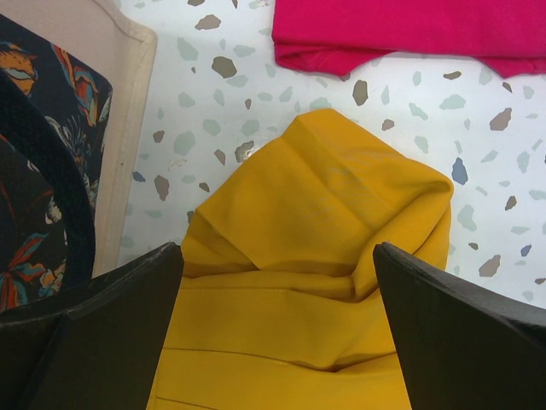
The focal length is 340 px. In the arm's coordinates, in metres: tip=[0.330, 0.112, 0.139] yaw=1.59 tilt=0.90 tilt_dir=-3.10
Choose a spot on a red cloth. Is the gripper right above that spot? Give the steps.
Red cloth: at (325, 36)
Where the gripper would land: (283, 237)
Offset right in the picture: about 0.033 m
Offset up in the picture: about 0.153 m
Picture right, in the arm's axes = (cos(yaw), sin(yaw)) = (cos(1.59), sin(1.59)) = (-0.019, 1.000)
Picture up, in the arm's axes = (-sin(yaw), cos(yaw)) = (-1.000, -0.019)
Move = offset right * picture right + offset up * picture up = 0.033 * (-0.019, 1.000) + 0.153 * (-1.000, -0.019) = (-0.154, 0.030) m
New position = tip + move = (0.330, 0.112) + (-0.154, 0.030) = (0.176, 0.142) m
Length of the move = sqrt((-0.154)^2 + 0.030^2) = 0.157 m
Lined up (within 0.02 m)? 0.157 >= 0.02, so no
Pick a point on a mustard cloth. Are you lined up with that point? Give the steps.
Mustard cloth: at (279, 325)
Where the gripper would land: (283, 237)
Offset right in the picture: about -0.002 m
Offset up in the picture: about -0.058 m
Picture right, in the arm's axes = (cos(yaw), sin(yaw)) = (cos(1.59), sin(1.59)) = (-0.019, 1.000)
Picture up, in the arm's axes = (-sin(yaw), cos(yaw)) = (-1.000, -0.019)
Move = offset right * picture right + offset up * picture up = -0.002 * (-0.019, 1.000) + (-0.058) * (-1.000, -0.019) = (0.058, -0.001) m
New position = tip + move = (0.330, 0.112) + (0.058, -0.001) = (0.388, 0.111) m
Length of the move = sqrt(0.058^2 + (-0.001)^2) = 0.058 m
Lined up (within 0.02 m)? 0.058 >= 0.02, so no
